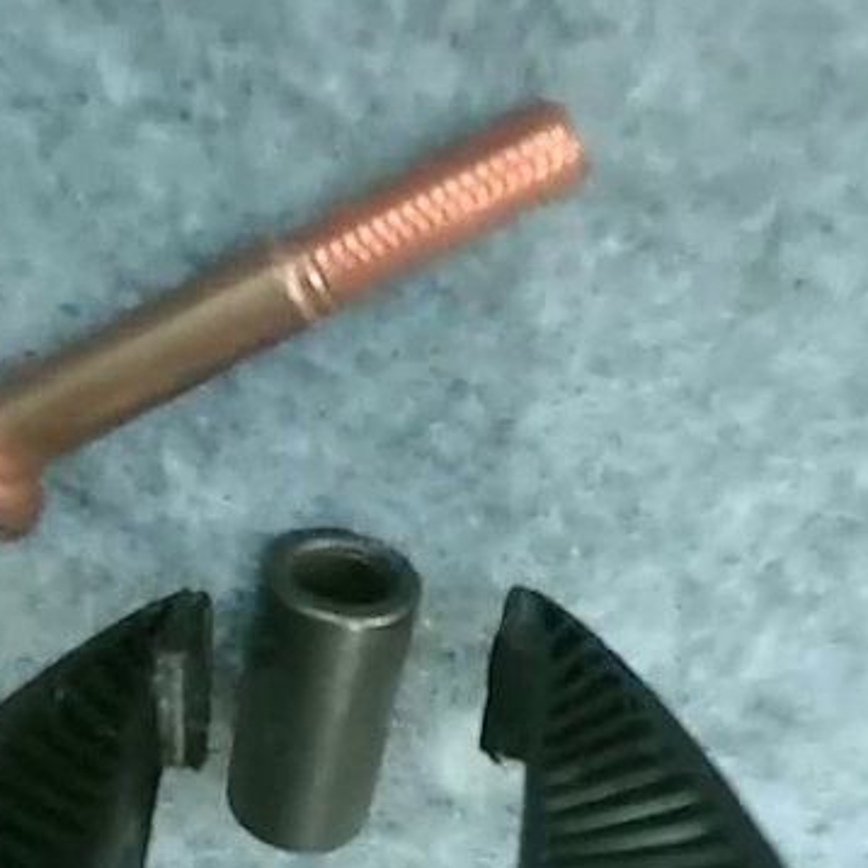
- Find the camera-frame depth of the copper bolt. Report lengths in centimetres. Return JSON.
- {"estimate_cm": 10.5}
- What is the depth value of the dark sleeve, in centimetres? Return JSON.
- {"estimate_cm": 11.2}
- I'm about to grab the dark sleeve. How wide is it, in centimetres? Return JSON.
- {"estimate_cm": 1.7}
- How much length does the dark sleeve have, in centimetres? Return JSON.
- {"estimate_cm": 3.6}
